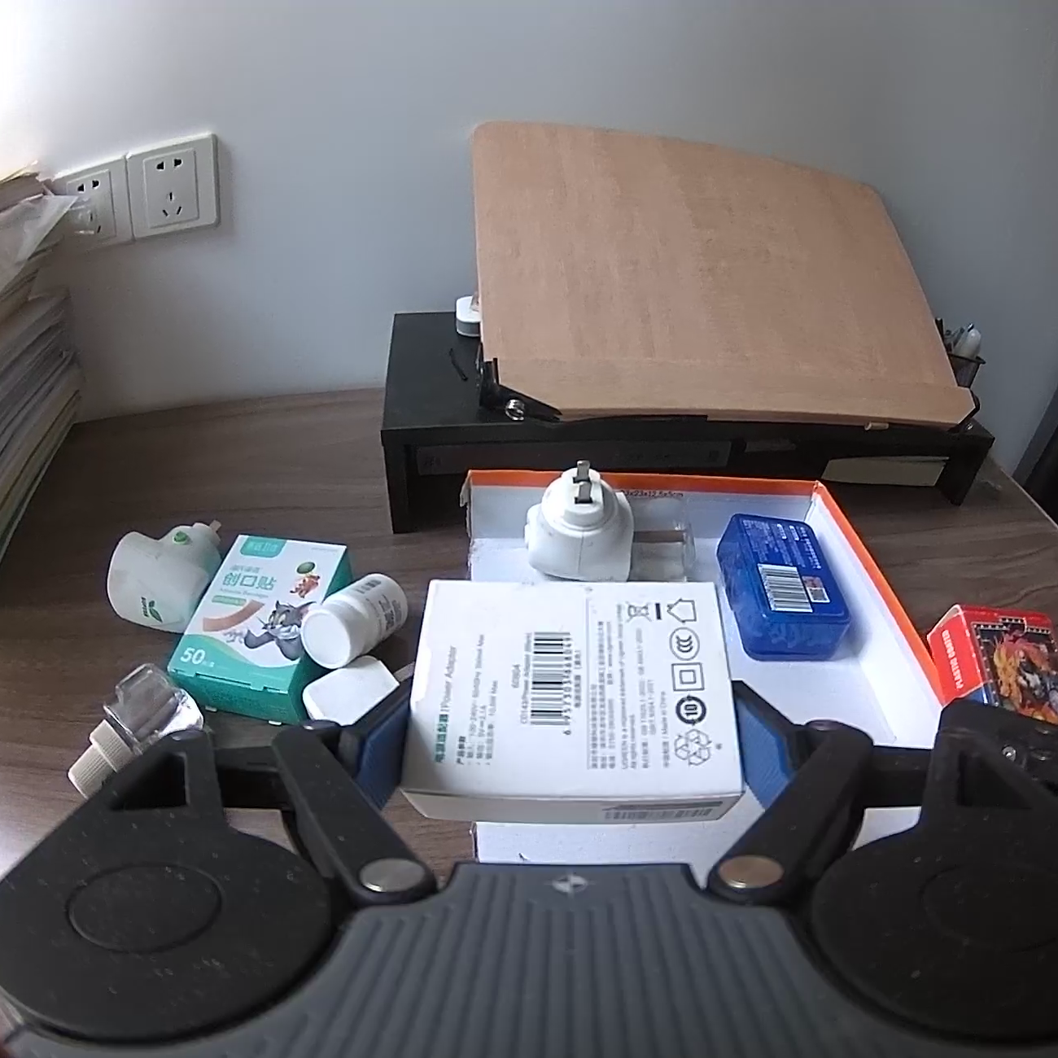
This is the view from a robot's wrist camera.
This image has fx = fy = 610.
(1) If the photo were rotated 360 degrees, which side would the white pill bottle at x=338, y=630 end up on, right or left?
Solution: Left
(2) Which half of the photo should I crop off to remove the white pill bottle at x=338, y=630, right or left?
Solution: Left
